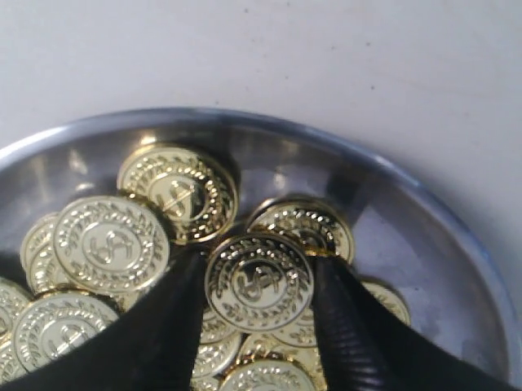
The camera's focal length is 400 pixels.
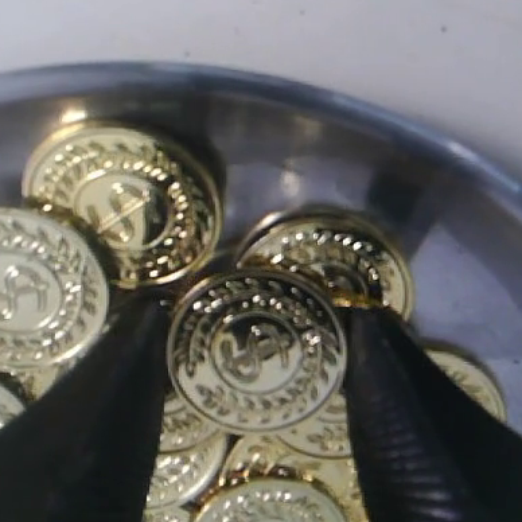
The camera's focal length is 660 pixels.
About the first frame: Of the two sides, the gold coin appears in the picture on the left.
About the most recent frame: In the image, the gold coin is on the left.
